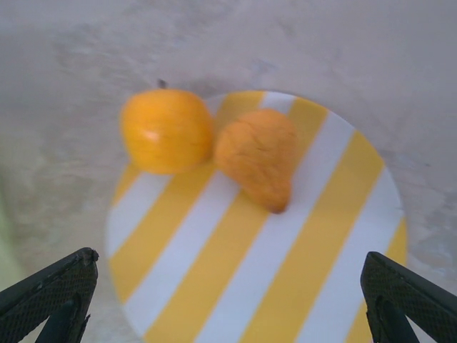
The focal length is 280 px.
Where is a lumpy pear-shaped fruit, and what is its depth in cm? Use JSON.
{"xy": [260, 161], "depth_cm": 21.0}
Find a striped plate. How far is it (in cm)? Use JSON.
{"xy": [285, 271], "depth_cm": 22.7}
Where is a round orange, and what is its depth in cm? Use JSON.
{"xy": [166, 128], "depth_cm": 21.1}
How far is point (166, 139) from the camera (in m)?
0.212
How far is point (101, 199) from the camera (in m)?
0.283
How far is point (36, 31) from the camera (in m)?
0.393
